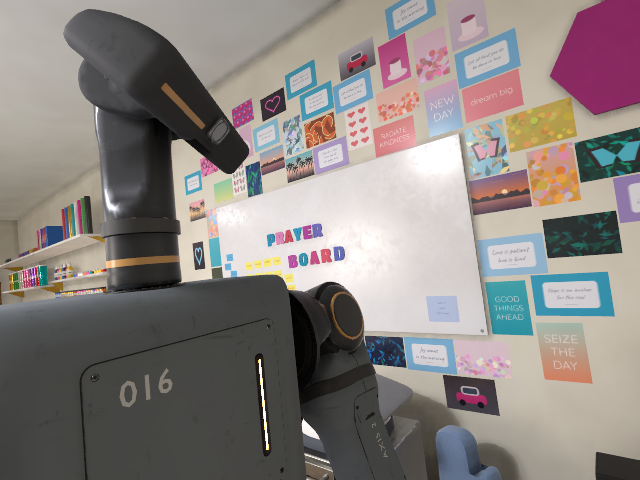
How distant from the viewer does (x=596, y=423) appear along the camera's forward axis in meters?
0.862

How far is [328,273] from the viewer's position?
4.427ft

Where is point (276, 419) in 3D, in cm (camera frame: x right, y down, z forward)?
(-4.0, 16.4, 31.7)

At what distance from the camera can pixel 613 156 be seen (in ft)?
2.717

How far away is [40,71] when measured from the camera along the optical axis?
1.503 m

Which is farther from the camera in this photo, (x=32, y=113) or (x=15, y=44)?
(x=32, y=113)

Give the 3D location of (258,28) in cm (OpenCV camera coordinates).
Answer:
(-24.7, -84.8, 139.5)

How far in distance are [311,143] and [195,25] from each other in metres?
0.626

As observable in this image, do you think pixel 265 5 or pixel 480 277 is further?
pixel 265 5

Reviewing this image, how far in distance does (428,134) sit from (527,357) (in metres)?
0.709

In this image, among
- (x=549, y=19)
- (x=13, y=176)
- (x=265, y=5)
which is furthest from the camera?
(x=13, y=176)

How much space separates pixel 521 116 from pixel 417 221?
1.318 feet

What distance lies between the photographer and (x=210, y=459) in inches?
10.33

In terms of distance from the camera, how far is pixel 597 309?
33.63 inches

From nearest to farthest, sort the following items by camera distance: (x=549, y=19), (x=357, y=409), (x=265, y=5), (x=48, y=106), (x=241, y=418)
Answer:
1. (x=241, y=418)
2. (x=357, y=409)
3. (x=549, y=19)
4. (x=265, y=5)
5. (x=48, y=106)

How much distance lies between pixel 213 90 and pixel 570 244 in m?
1.686

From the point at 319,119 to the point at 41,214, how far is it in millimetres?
3814

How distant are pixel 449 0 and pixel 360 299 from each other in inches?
39.16

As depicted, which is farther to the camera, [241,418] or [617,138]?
[617,138]

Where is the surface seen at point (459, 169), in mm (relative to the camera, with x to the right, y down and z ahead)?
(416, -210, 1036)

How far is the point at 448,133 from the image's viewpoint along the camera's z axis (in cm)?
106.5

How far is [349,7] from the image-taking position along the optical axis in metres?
1.272

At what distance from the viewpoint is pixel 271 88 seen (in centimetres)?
153.2
